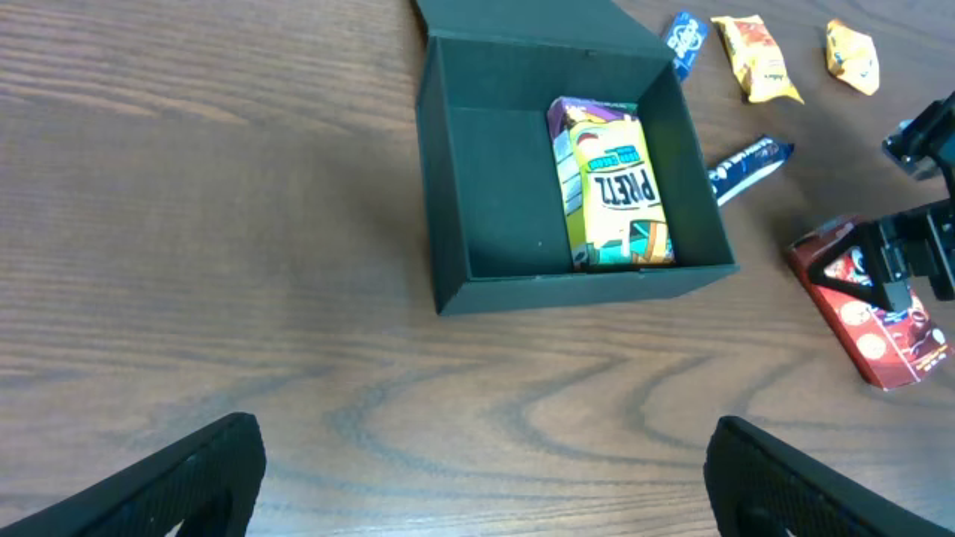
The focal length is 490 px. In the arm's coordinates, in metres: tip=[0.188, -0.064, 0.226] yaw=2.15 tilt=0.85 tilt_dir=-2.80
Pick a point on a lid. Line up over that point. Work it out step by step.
Lid: pixel (572, 23)
Spot straight below the gripper: (379, 447)
Offset right in the image ≈ 0.121 m
Offset up in the image ≈ 0.326 m
Image right, in the arm's axes = (cos(yaw), sin(yaw)) = (cos(2.15), sin(2.15)) = (-0.547, 0.837)
Image up, in the arm's axes = (-sin(yaw), cos(yaw)) = (-0.837, -0.547)
Move = offset right · image right + offset up · image up = 0.121 · (-0.547, 0.837) + 0.326 · (-0.837, -0.547) = (-0.339, -0.077) m
Goal = tip + move = (0.188, -0.064) + (-0.339, -0.077) = (-0.151, -0.141) m
Distance to move = √((-0.339)² + (-0.077)²) = 0.348 m
Lined up to begin with (within 0.02 m)? 0.348 ≥ 0.02, so no
